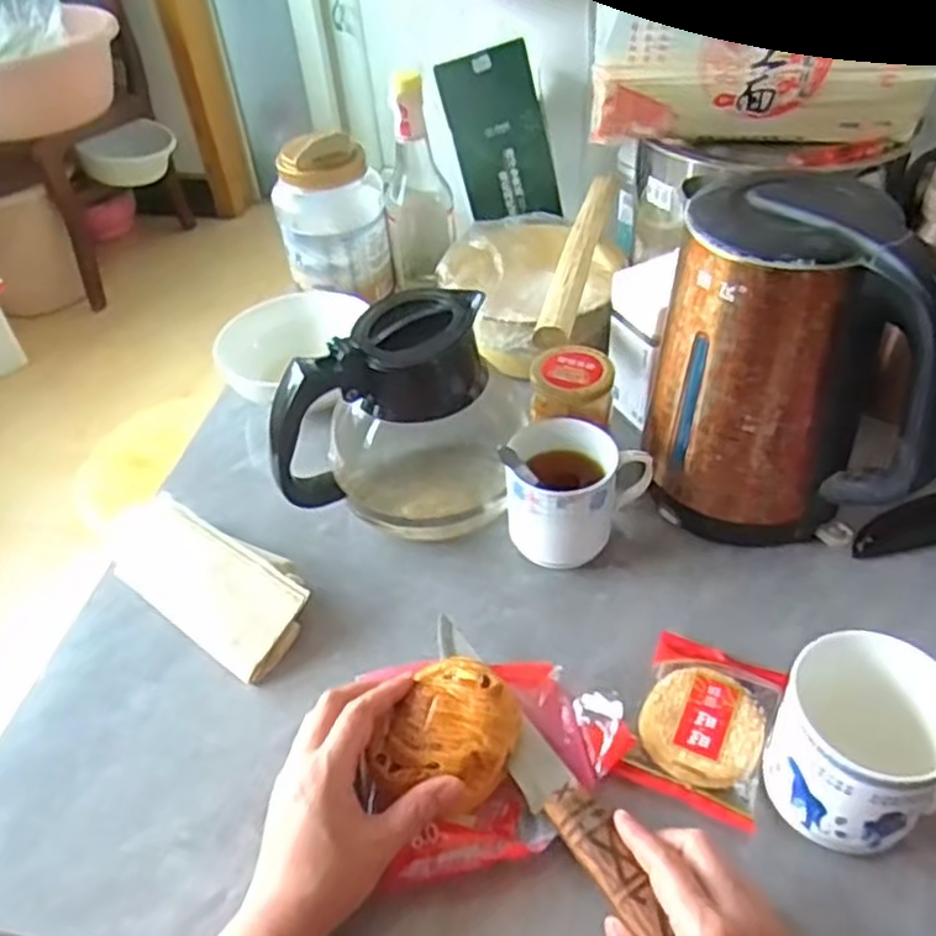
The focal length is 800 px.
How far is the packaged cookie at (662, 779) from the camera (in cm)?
50.6
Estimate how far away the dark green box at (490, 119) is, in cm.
85.7
